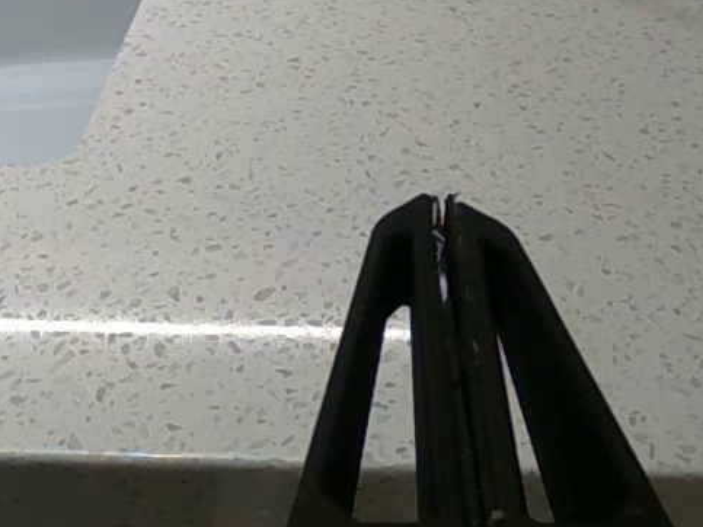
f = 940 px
Say how far the surface at (660, 335) is from the surface at (245, 213).
Answer:
I'd say 5.3 inches.
Is it more than 30 inches from the camera to the surface at (526, 117)?
Answer:
No.
Which object lies further away from the lens, the surface at (660, 335) or the surface at (306, 13)?
Answer:
The surface at (306, 13) is more distant.
